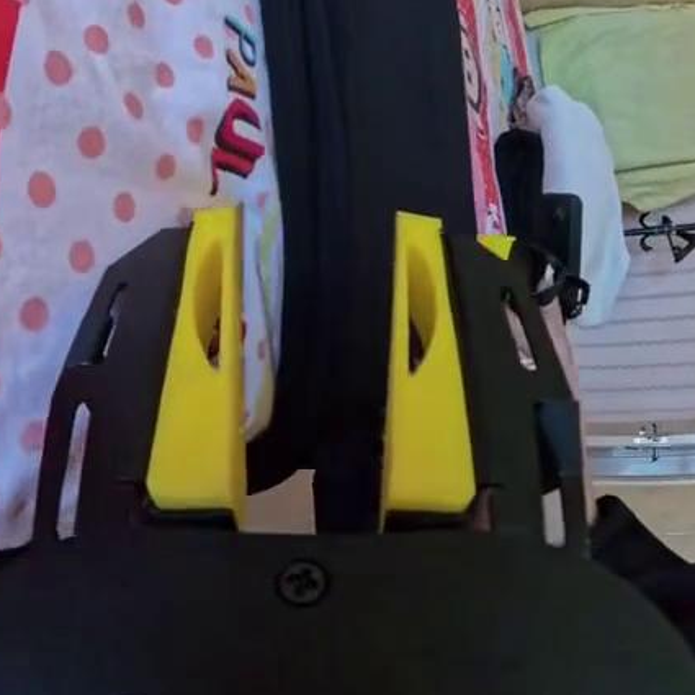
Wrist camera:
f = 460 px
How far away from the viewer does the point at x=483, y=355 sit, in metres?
0.087
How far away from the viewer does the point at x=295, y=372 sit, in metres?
0.191
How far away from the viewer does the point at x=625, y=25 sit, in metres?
1.507
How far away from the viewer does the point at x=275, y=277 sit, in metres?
0.173
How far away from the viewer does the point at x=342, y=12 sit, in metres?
0.189
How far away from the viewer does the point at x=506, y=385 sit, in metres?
0.083
